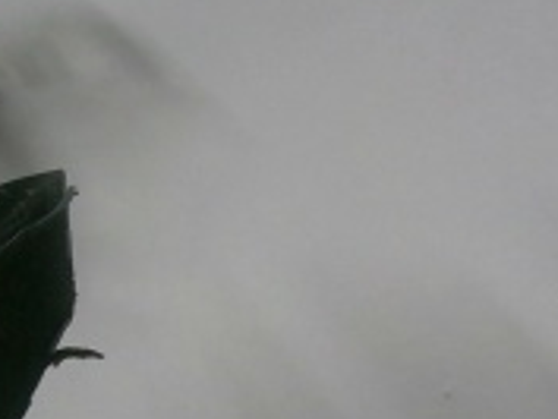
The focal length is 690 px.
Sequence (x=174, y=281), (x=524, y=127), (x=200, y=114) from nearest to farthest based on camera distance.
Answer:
(x=174, y=281), (x=524, y=127), (x=200, y=114)

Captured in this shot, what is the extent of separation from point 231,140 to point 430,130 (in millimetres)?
90

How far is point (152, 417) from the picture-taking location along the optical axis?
22.1 centimetres

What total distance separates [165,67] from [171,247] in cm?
13.4

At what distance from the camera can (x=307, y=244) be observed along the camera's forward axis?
265 mm

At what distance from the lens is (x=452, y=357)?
223 millimetres

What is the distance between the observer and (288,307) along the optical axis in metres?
0.245

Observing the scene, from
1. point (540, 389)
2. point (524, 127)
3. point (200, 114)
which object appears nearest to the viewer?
point (540, 389)

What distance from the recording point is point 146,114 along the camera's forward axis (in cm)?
33.8

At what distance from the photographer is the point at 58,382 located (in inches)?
9.22

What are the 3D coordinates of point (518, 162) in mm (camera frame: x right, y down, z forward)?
(98, -20, 283)

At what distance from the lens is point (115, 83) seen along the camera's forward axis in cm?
36.2

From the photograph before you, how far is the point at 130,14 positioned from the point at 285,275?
23.5 centimetres

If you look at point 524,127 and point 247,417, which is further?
point 524,127

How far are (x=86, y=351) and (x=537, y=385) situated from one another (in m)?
0.149

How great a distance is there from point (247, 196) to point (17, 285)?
0.213 m

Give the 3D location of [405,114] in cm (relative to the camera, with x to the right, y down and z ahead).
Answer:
(5.7, -4.3, 31.3)

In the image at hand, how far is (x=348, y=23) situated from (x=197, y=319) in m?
0.203

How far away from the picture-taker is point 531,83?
317 mm

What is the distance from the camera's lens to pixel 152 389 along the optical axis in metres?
0.228

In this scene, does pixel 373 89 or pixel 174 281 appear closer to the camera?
pixel 174 281

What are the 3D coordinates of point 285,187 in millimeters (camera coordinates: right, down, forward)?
(2, -9, 289)
